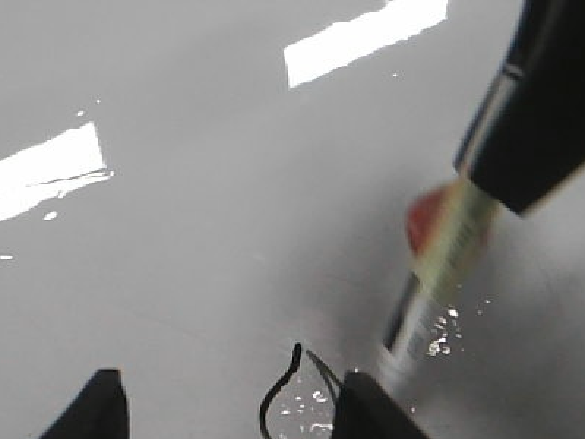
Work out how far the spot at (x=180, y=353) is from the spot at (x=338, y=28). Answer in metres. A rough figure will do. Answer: Estimated: 0.20 metres.
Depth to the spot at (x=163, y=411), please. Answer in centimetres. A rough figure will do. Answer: It's about 24 centimetres away.
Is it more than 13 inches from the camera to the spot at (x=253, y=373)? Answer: No.
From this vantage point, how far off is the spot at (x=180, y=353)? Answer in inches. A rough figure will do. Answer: Approximately 10 inches.
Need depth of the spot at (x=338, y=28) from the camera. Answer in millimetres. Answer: Estimated at 379 millimetres.
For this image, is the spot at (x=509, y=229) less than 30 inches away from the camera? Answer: Yes.
